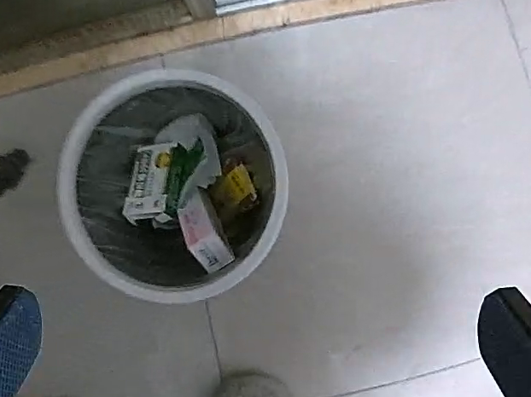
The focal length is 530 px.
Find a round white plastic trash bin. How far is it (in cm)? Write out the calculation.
Location: (155, 79)
Edge pixels: (172, 70), (172, 303)
Size in pixels = 303 - 70 = 233 px
Real size ~ 24.3 cm
Distance = focal length * real size / size in pixels = 530 * 24.3 / 233 = 55.3 cm
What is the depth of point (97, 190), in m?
0.600
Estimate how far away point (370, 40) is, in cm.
79.3
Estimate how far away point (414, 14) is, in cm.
79.6
